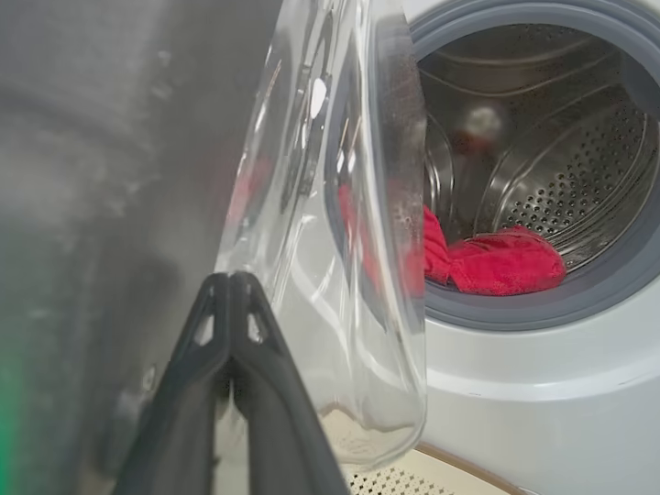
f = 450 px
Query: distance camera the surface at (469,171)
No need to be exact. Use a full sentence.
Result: In this image, the depth of the surface at (469,171) is roughly 76 cm.
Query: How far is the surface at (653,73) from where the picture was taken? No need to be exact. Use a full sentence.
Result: From where the picture was taken, the surface at (653,73) is about 39 cm away.
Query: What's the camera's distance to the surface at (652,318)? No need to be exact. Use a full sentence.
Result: The surface at (652,318) sits 48 cm from the camera.
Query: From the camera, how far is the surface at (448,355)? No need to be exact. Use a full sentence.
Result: Seen from the camera, the surface at (448,355) lies at a depth of 55 cm.
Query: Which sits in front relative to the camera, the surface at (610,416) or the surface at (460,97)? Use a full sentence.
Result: Measured from the camera, the closer of the surface at (610,416) and the surface at (460,97) is the surface at (610,416).
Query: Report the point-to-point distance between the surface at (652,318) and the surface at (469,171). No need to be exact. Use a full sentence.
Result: A straight line from the surface at (652,318) to the surface at (469,171) would be 34 cm long.
